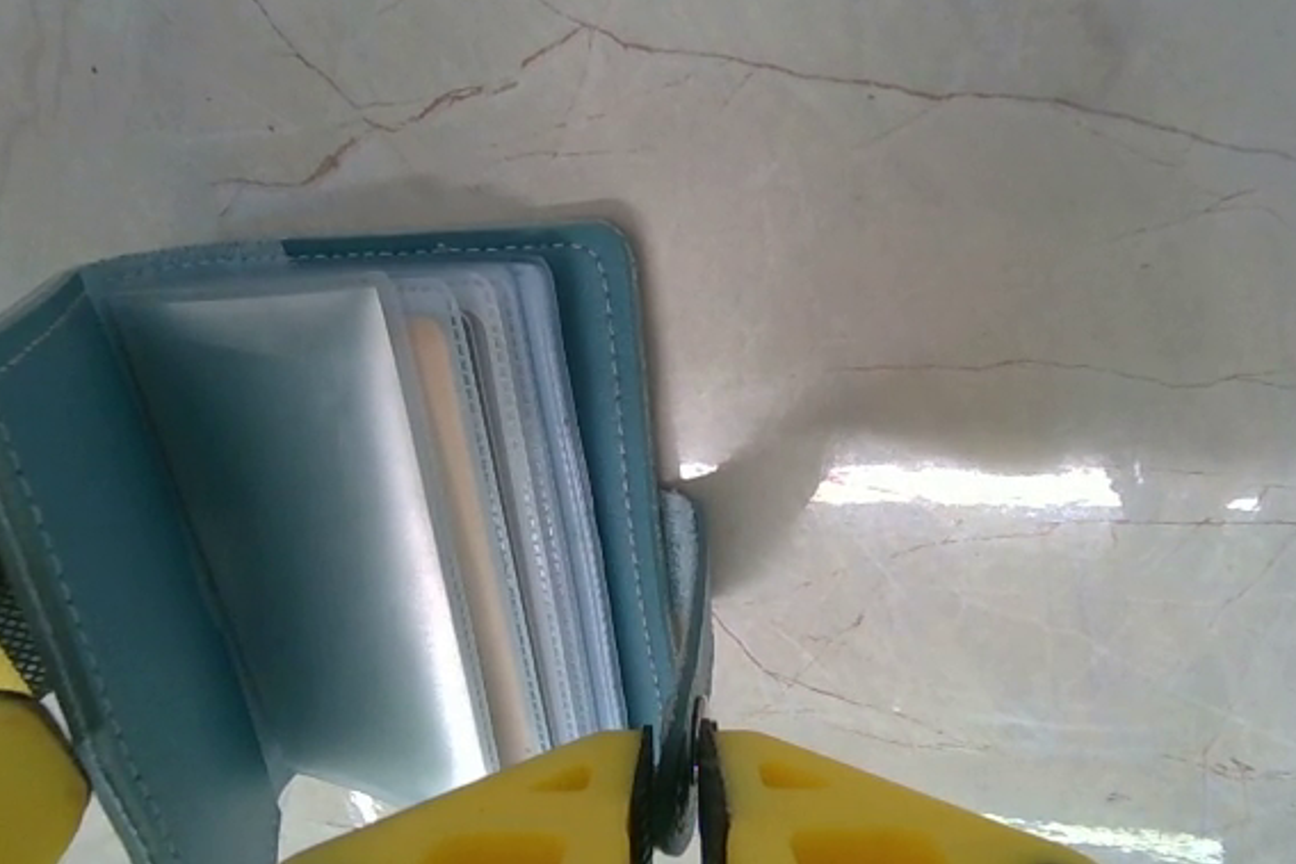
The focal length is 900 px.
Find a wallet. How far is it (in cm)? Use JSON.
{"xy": [334, 520], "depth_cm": 13.5}
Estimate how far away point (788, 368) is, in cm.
12.2
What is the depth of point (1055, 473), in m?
0.116
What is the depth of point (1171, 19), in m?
0.092
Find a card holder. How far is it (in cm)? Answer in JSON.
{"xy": [69, 459], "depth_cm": 11.4}
